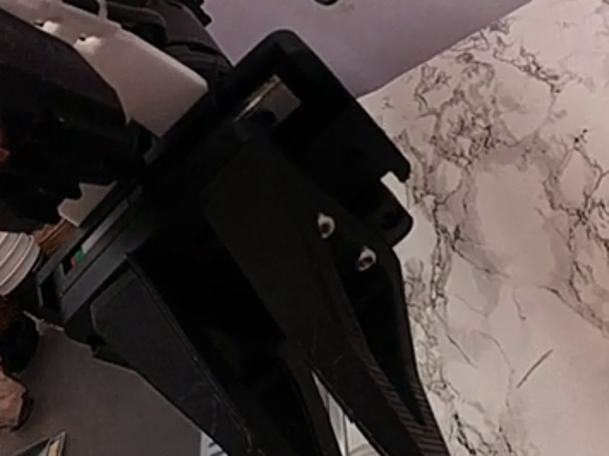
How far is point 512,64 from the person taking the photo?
0.513 m

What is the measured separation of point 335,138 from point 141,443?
1.350ft

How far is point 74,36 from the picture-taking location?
0.371 ft

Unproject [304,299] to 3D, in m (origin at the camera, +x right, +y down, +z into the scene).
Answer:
(0.000, 0.014, 0.117)

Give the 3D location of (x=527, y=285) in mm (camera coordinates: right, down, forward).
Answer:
(135, 35, 340)

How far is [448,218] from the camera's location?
425 millimetres

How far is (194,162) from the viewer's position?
136 millimetres

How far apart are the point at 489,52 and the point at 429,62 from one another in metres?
0.077

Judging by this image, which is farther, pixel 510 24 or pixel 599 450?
pixel 510 24

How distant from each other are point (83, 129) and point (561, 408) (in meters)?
0.266

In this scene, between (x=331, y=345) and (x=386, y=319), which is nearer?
(x=331, y=345)

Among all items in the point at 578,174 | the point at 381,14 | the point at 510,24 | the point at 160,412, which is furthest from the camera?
the point at 381,14

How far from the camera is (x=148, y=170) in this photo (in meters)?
0.144

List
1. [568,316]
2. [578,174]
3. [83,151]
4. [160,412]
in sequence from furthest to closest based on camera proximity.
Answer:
[160,412]
[578,174]
[568,316]
[83,151]

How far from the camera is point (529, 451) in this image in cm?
26.7

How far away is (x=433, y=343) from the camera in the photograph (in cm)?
35.6

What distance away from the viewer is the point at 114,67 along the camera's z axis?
125mm

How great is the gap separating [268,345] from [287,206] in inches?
1.97

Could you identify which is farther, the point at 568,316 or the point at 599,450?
the point at 568,316

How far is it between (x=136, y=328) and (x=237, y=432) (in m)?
0.033

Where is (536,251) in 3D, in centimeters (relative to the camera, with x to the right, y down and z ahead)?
(14.5, 1.5, 35.3)

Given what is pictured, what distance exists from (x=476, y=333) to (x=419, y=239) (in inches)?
4.22

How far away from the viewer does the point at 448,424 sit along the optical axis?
0.308m
